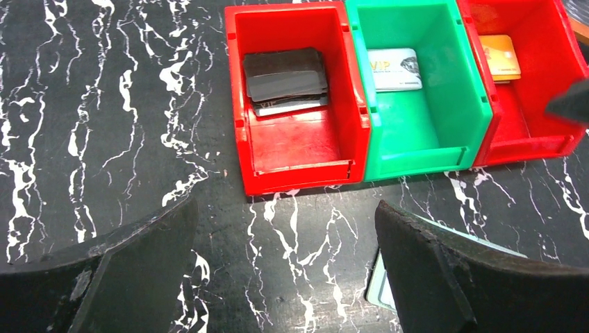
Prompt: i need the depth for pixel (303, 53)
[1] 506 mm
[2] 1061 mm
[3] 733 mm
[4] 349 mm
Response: [4] 349 mm

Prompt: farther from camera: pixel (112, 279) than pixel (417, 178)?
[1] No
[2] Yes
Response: [1] No

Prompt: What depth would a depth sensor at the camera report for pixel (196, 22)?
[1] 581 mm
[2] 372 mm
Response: [2] 372 mm

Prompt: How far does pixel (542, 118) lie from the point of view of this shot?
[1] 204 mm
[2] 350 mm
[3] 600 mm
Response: [2] 350 mm

